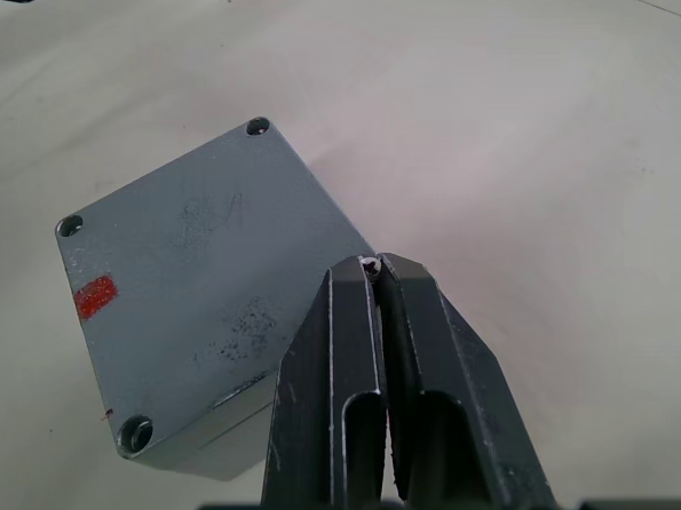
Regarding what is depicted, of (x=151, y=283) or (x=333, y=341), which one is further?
(x=151, y=283)

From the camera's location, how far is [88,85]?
0.843 feet

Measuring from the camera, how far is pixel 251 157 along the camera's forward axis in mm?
130

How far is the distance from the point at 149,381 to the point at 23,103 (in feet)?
0.82

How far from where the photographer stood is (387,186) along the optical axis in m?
0.18

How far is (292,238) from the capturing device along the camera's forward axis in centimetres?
11.4

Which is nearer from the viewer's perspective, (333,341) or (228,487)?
(333,341)

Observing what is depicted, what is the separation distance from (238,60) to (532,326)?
20.2 cm

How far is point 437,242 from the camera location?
6.36 inches

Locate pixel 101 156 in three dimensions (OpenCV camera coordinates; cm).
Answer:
(-12.0, -5.0, 22.2)

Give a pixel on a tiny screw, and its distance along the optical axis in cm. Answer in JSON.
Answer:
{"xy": [370, 265], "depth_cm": 9.9}

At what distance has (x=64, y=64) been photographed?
0.27 metres

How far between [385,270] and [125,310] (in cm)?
6.3

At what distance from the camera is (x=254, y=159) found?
129 millimetres

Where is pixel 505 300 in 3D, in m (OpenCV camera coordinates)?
(0.054, 0.015, 0.145)

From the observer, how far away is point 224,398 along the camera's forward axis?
0.09 m

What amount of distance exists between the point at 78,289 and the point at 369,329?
8.2cm
